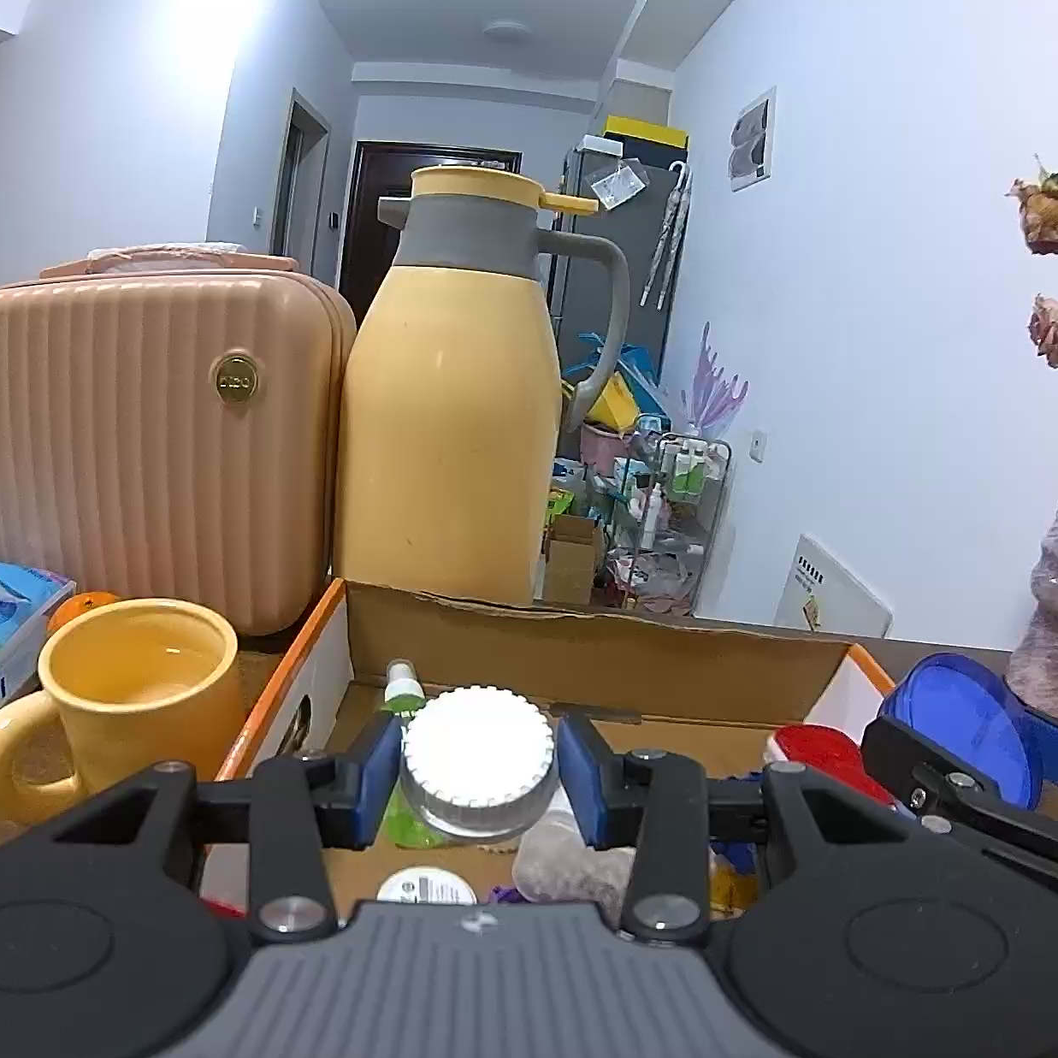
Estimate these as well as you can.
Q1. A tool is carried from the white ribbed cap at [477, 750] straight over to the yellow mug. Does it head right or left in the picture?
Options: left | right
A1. left

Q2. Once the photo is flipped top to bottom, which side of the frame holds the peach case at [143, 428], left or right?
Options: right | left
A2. left

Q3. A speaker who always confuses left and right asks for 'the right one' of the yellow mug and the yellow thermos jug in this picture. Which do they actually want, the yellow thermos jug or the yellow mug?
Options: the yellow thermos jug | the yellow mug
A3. the yellow mug

